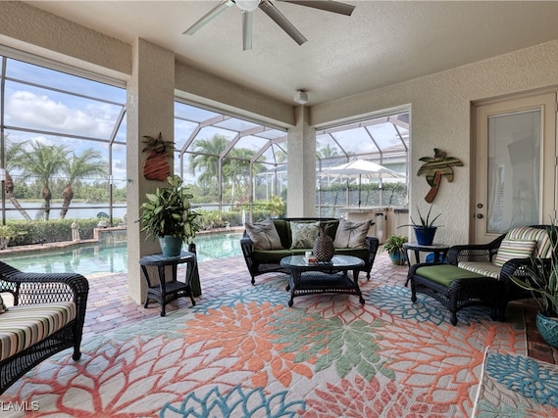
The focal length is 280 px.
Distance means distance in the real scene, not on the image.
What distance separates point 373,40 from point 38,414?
14.6ft

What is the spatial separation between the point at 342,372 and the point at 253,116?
4585 millimetres

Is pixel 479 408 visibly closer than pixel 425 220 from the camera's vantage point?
Yes

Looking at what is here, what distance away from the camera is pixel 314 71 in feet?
14.1

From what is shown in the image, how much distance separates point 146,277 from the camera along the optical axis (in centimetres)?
331

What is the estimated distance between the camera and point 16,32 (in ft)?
9.09

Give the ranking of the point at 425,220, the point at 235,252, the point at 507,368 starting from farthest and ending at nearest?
the point at 235,252 → the point at 425,220 → the point at 507,368

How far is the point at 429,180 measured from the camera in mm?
4432

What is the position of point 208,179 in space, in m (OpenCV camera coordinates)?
(-2.47, -1.04, 9.89)

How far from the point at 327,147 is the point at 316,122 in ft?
11.6

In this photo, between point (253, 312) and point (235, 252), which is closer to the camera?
point (253, 312)

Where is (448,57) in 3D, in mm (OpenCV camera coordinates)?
(2355, -2107, 3824)

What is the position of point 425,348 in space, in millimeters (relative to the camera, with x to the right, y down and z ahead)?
(1217, 1166, 2300)

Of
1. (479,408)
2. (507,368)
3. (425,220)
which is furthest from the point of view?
(425,220)

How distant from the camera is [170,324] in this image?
285cm

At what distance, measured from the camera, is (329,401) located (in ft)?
5.61

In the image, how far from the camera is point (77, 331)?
221cm

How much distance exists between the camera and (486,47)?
3.55 metres

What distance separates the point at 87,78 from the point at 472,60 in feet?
16.9

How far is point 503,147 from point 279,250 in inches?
141

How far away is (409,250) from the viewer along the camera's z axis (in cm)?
427

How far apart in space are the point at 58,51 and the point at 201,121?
14.1 feet

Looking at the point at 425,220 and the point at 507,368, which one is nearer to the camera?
the point at 507,368
